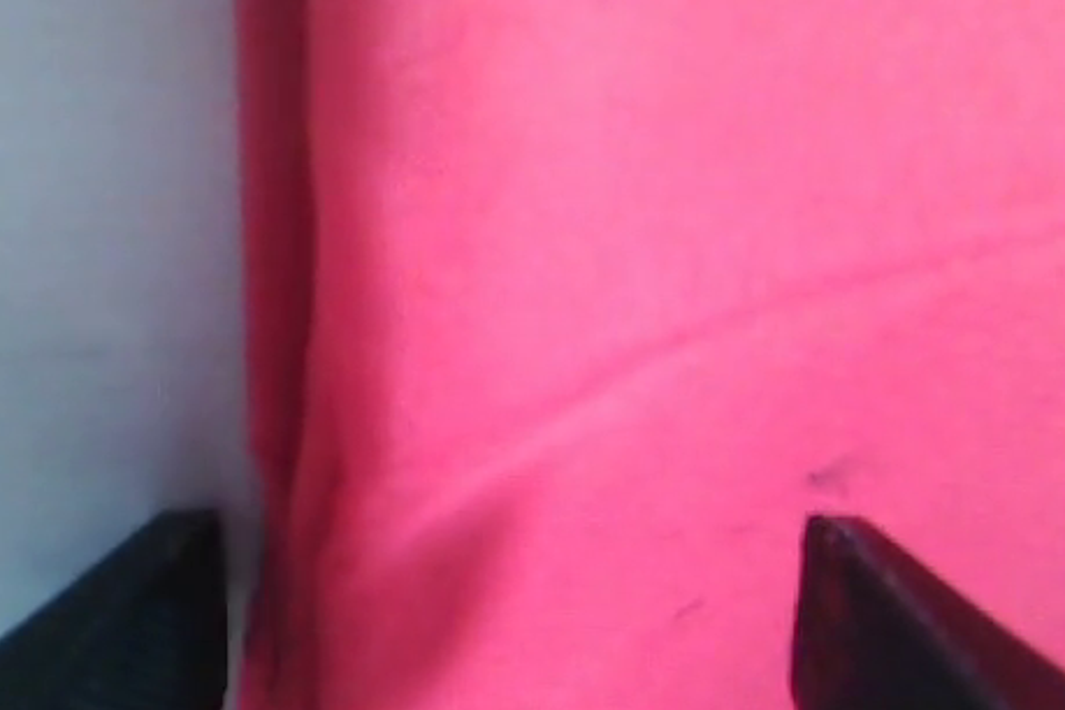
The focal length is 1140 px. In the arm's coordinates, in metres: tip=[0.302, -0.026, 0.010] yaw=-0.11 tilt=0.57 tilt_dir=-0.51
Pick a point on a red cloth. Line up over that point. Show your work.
Red cloth: pixel (741, 203)
Where the gripper would land: (424, 472)
Error right in the image ≈ 0.048 m
Error up in the image ≈ 0.021 m
Image right, in the arm's axes = (cos(yaw), sin(yaw)) = (cos(-0.11), sin(-0.11)) = (0.994, -0.110)
Image up, in the arm's axes = (-sin(yaw), cos(yaw)) = (0.110, 0.994)
Move = error right · image right + error up · image up = 0.048 · (0.994, -0.110) + 0.021 · (0.110, 0.994) = (0.050, 0.016) m
Target = tip + move = (0.302, -0.026) + (0.050, 0.016) = (0.352, -0.010) m
Length of the move = √(0.050² + 0.016²) = 0.052 m
Lined up before moving (within 0.02 m)? 0.052 ≥ 0.02, so no
